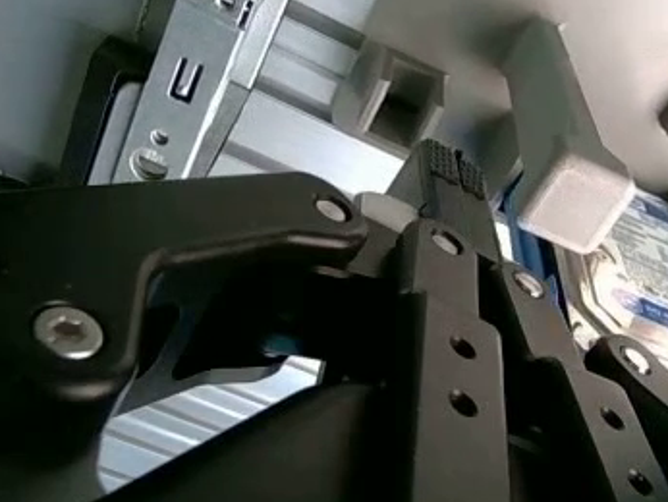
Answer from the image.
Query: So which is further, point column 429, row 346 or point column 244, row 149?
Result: point column 244, row 149
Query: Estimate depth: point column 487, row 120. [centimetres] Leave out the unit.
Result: 36.3
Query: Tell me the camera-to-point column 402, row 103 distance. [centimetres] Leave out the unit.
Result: 34.8
